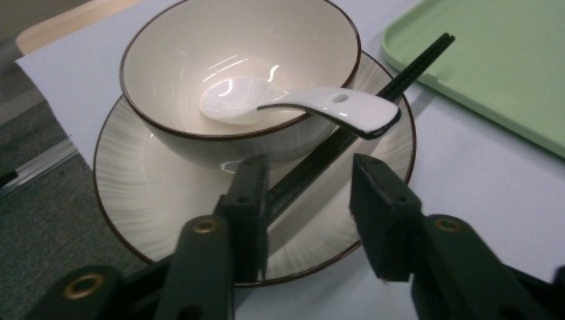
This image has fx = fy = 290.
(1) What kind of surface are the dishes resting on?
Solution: A white tabletop or sheet
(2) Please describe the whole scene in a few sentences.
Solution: A cream bowl with a dark rim sits on a matching plate, with a white spoon resting in the bowl and dark chopsticks lying across the plate. Part of a light green tray is at the upper right, and grey carpet shows at the left. Black gripper fingers reach in from the bottom of the view.
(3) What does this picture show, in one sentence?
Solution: A black gripper is held over a place setting of a bowl, plate, spoon and dark chopsticks, with a green tray nearby.
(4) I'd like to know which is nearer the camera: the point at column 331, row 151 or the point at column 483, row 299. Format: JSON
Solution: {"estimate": "point at column 483, row 299"}
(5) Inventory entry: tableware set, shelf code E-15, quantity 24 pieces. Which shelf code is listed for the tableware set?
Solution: E-15
